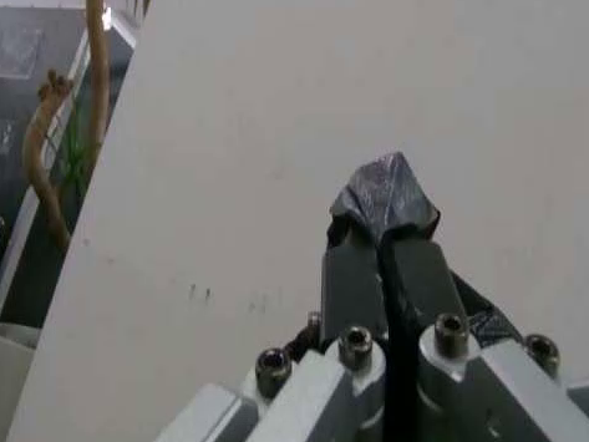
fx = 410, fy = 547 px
what's the real distance the surface at <37, 233> to the surface at <569, 269>
I need it in cm. Just the number. 152
Based on this photo, what's the distance between the surface at <372, 92> and the surface at <320, 125>, in cm? Just the number. 9
What is the depth value of the surface at <37, 233>, in cm? Just the number. 142
